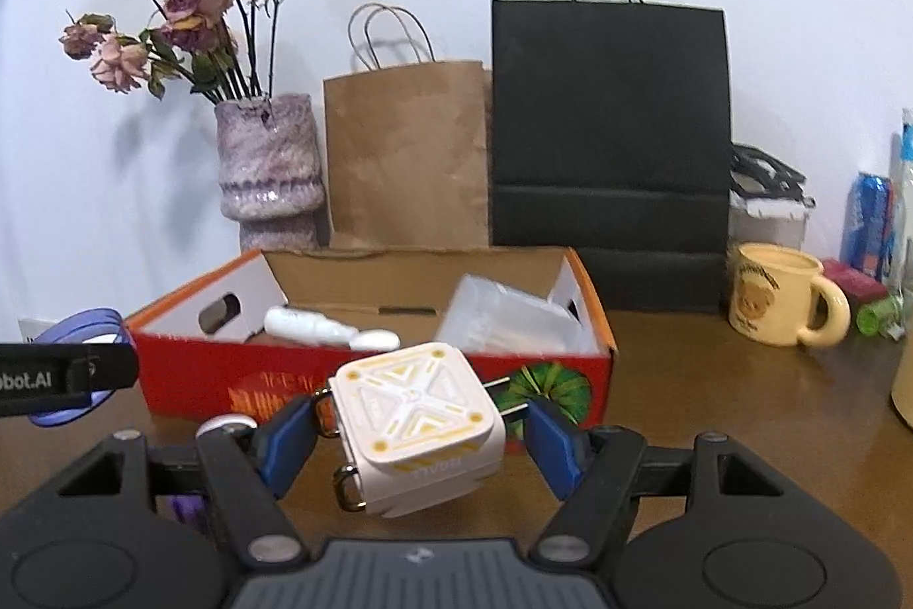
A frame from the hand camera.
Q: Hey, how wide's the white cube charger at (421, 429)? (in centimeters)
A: 4.0
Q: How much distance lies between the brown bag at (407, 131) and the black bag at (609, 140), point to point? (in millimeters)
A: 229
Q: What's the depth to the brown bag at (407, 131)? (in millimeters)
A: 550
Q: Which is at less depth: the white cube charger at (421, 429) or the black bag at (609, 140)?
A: white cube charger
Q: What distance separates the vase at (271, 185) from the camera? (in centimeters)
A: 54.9
